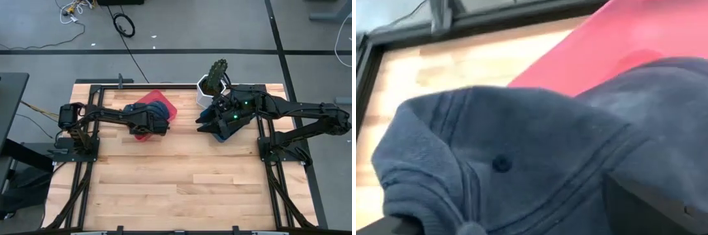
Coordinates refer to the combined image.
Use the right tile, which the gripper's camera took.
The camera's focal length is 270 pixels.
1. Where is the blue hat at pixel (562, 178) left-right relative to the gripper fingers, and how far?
9 mm to the right.
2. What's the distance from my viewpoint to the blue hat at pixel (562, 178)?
~110 mm.
